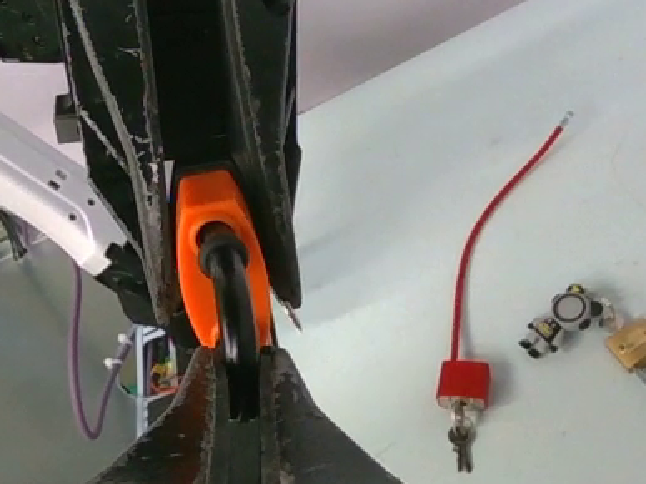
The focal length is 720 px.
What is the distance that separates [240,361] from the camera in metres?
0.127

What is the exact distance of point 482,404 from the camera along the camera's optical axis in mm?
500

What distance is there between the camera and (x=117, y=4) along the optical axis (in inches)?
7.02

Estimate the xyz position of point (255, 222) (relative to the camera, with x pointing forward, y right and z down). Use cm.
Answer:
(18.1, -1.8, -0.5)

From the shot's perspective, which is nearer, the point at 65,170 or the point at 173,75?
the point at 173,75

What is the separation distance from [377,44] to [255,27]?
0.682 metres

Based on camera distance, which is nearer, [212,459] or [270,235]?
[212,459]

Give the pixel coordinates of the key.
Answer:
(290, 315)

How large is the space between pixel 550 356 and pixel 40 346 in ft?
1.704

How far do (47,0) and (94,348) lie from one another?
474 mm

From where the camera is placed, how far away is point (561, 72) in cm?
68.0

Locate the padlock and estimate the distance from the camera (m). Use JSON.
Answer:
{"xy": [203, 232], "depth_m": 0.157}

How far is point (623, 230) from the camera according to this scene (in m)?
0.553

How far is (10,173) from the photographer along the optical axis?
496 mm

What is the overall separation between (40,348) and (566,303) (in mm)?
531

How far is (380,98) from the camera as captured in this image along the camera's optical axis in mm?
767

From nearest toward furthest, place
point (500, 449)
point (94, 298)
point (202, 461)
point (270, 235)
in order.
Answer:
point (202, 461) < point (270, 235) < point (500, 449) < point (94, 298)

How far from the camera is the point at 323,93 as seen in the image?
0.876 meters

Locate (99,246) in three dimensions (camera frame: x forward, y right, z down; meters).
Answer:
(0.520, -0.167, 0.004)
